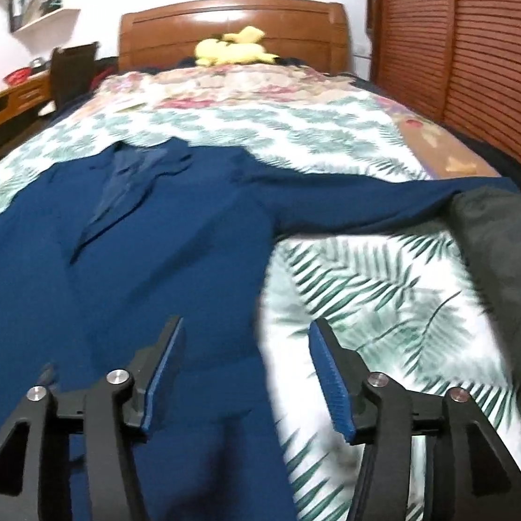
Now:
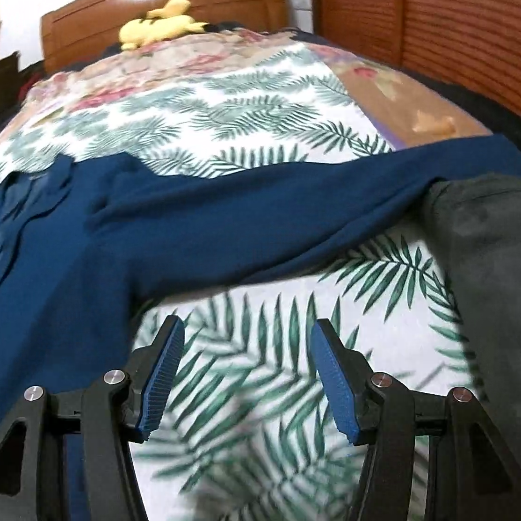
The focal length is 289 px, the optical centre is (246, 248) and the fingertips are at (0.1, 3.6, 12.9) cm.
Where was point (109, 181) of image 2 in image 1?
[238, 161]
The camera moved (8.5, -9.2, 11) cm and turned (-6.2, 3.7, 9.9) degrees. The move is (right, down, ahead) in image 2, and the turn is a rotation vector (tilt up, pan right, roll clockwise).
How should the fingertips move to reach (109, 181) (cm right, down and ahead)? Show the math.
In image 1: (238, 161)
Lens distortion: too large to triangulate
Estimated depth: about 28.3 cm
Right of the camera: about -14.9 cm
Down from the camera: about -7.3 cm
From the fingertips = (right, down, depth) - fingertips = (-14.9, -7.3, 28.3) - (0.1, 3.6, 12.9) = (-15.0, -10.9, 15.4) cm
Between the fingers? no
